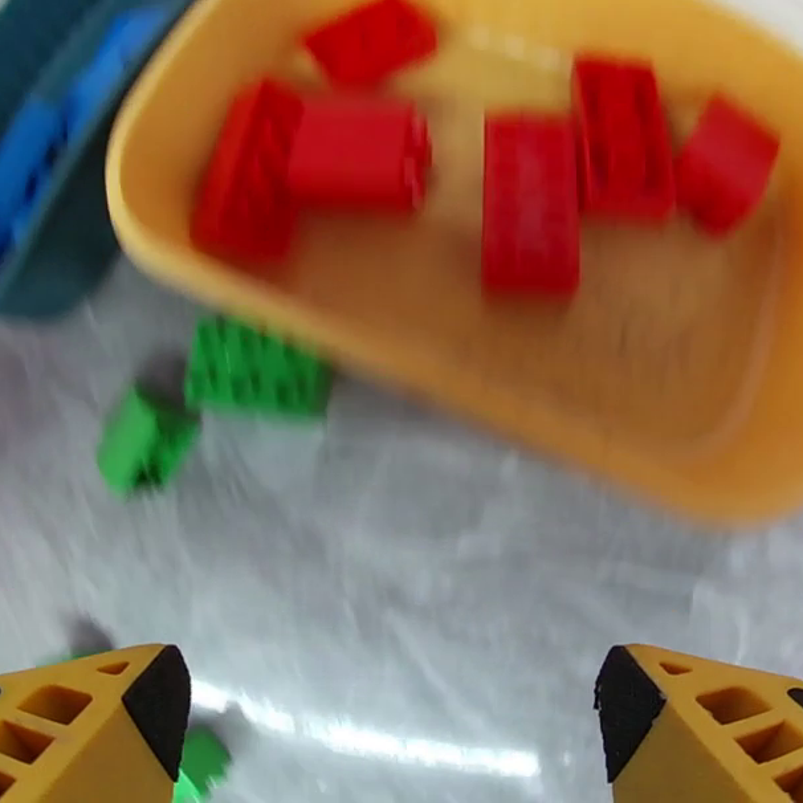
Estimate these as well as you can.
From the camera's view, which side of the small green brick at (149,437), left or right, is nearer to the gripper?

Right

After the wrist spins the camera 180 degrees about its viewing axis, where does the small green brick at (149,437) appear, left or right?

Right

